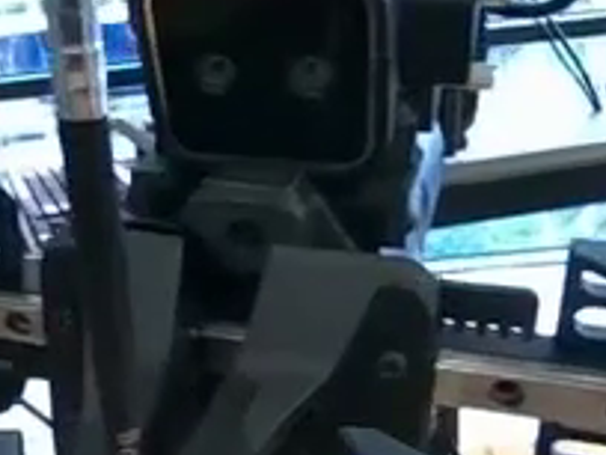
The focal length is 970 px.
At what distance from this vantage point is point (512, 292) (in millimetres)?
191

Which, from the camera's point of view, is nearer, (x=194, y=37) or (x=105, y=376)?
(x=105, y=376)

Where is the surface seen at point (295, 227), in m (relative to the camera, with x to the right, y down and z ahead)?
(-0.002, 0.000, 0.191)

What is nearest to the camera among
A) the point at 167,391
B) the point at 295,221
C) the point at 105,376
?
the point at 105,376

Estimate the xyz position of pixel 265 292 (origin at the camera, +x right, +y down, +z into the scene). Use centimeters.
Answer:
(-0.7, 1.2, 17.6)

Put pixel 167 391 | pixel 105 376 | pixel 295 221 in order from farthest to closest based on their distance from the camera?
pixel 295 221, pixel 167 391, pixel 105 376

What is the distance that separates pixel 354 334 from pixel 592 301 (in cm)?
4.4

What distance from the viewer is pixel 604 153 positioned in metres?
0.975

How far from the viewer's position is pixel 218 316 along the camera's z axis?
7.80 inches

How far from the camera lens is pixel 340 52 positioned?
18.9 cm

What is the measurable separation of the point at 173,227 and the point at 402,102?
5.3cm

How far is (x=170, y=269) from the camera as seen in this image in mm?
179

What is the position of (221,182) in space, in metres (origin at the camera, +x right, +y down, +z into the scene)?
(-0.018, -0.009, 0.202)

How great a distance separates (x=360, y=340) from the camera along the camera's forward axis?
0.567 feet

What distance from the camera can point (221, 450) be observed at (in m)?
0.150

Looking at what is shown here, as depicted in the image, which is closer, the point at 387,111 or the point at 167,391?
the point at 167,391

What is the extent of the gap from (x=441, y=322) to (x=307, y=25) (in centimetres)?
6.2

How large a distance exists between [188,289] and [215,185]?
2.3 centimetres

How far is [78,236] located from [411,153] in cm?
11.0

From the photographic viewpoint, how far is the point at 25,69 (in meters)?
3.352

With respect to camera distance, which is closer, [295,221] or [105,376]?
[105,376]

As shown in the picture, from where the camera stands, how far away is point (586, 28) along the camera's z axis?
11.908 feet

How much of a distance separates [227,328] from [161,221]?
0.026 meters
